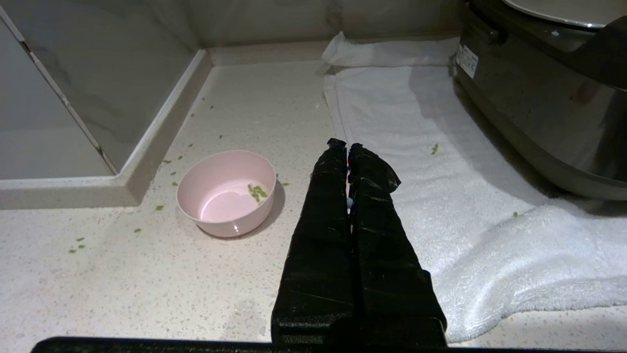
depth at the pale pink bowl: 41.5 centimeters
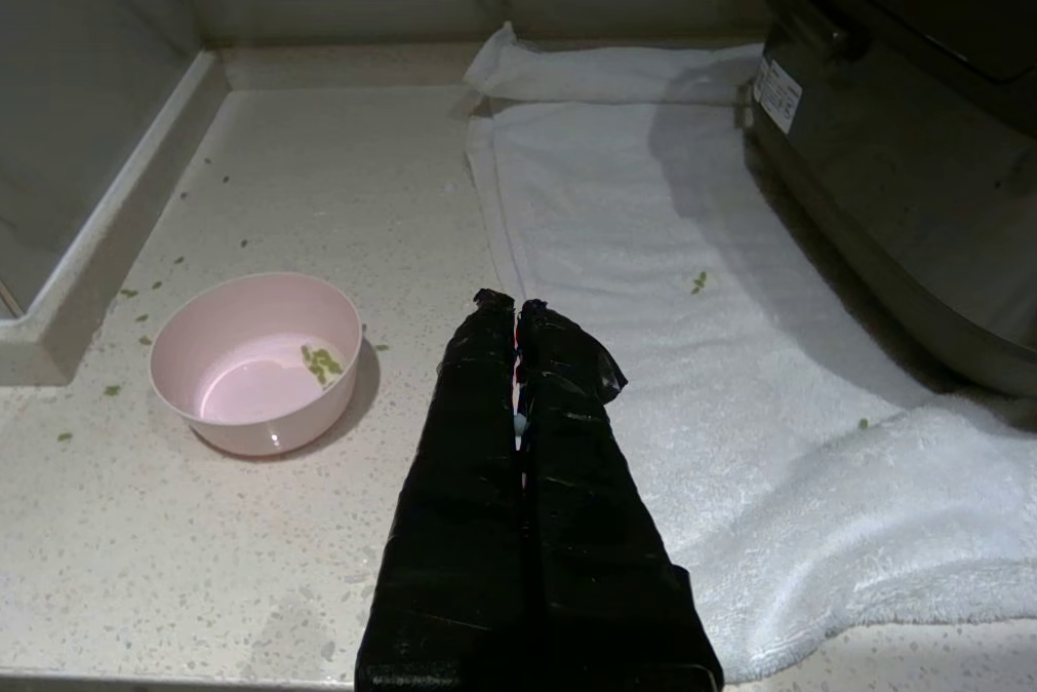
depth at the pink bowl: 40.9 centimeters
